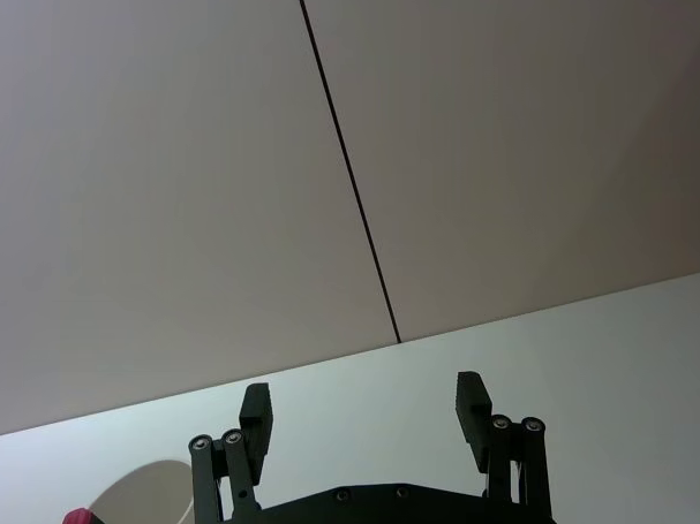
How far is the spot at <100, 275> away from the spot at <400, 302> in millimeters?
approximately 370 mm
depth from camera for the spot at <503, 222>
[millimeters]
approximately 521 mm
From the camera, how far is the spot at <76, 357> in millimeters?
approximately 607 mm
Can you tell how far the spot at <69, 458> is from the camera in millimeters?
approximately 571 mm
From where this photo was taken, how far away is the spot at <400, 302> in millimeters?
approximately 567 mm
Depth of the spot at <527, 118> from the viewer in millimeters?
approximately 470 mm
